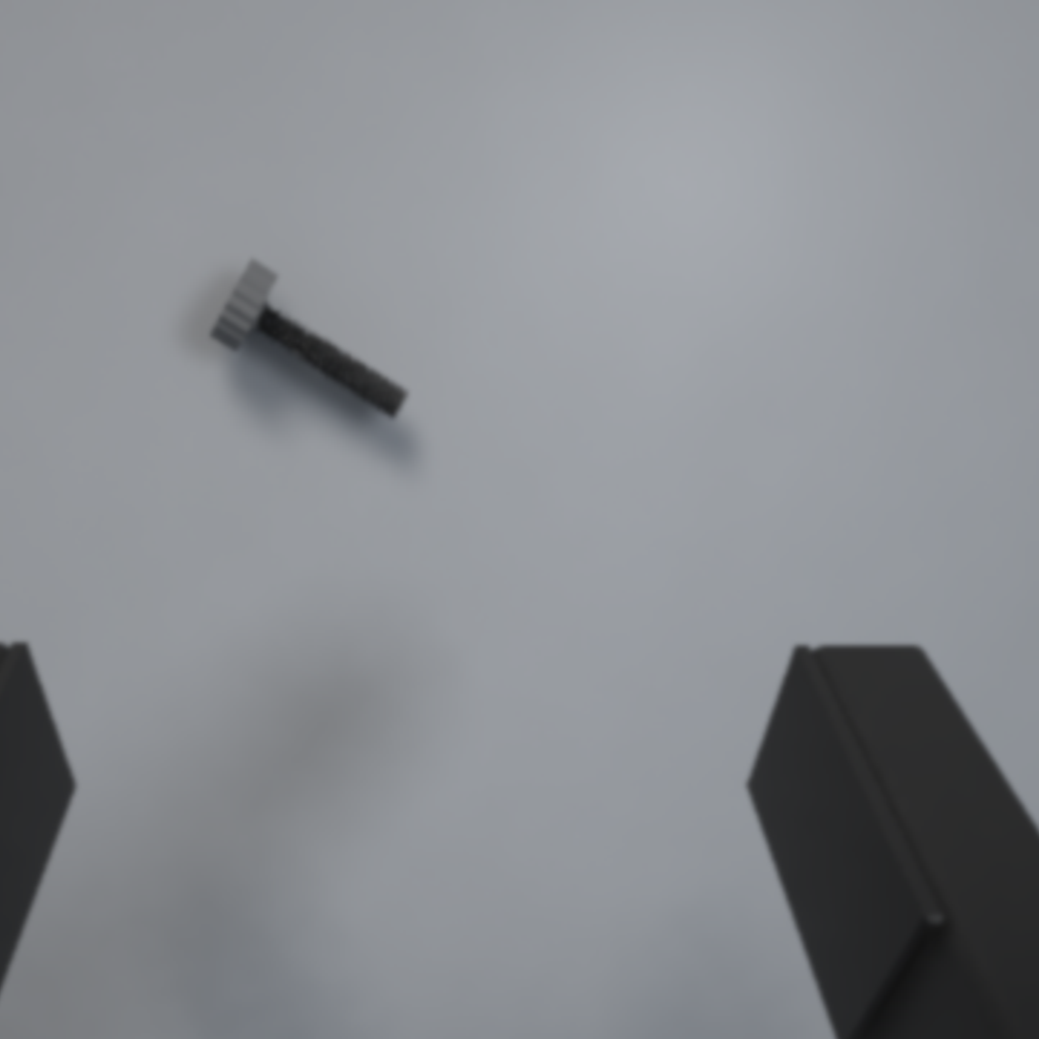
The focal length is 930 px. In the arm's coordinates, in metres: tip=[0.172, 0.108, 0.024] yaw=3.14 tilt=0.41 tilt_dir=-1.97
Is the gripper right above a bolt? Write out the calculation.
Bolt: at (335, 364)
Going straight down, the gripper lands at: (350, 560)
Offset right in the picture ≈ -0.002 m
Offset up in the picture ≈ 0.030 m
Picture right, in the arm's axes = (cos(yaw), sin(yaw)) = (cos(3.14), sin(3.14)) = (-1.000, 0.002)
Picture up, in the arm's axes = (-sin(yaw), cos(yaw)) = (-0.002, -1.000)
Move = offset right * picture right + offset up * picture up = -0.002 * (-1.000, 0.002) + 0.030 * (-0.002, -1.000) = (0.002, -0.030) m
Goal = tip + move = (0.172, 0.108) + (0.002, -0.030) = (0.174, 0.078) m
Distance to move = sqrt(0.002^2 + (-0.030)^2) = 0.030 m
Lined up (within 0.02 m)? 0.030 >= 0.02, so no
